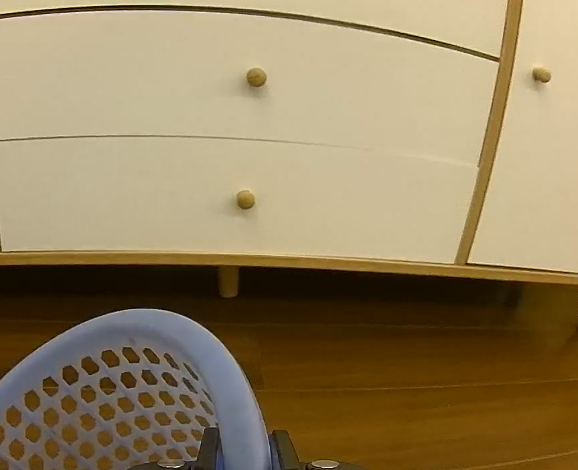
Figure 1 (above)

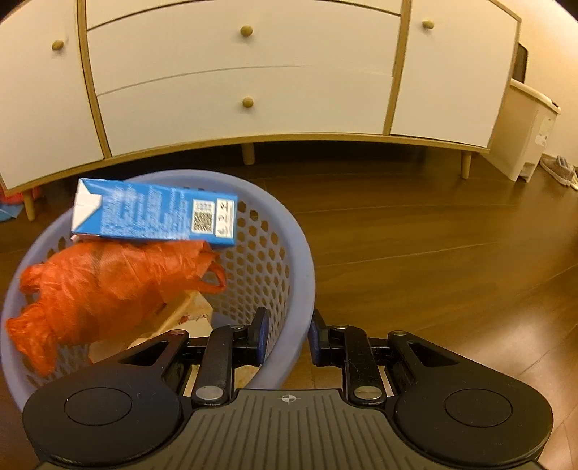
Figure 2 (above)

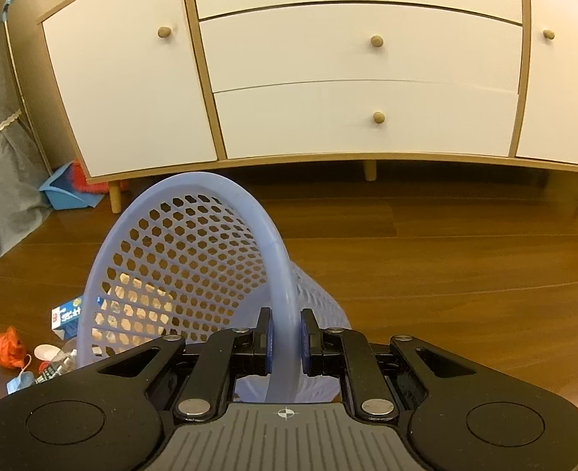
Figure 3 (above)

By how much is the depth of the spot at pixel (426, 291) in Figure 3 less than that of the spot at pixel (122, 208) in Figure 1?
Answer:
9.9 cm
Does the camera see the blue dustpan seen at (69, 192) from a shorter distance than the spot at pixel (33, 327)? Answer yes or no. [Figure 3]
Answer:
no
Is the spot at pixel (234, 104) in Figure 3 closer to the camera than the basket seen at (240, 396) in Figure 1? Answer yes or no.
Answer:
no
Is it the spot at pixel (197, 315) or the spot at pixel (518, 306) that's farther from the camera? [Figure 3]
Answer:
the spot at pixel (518, 306)
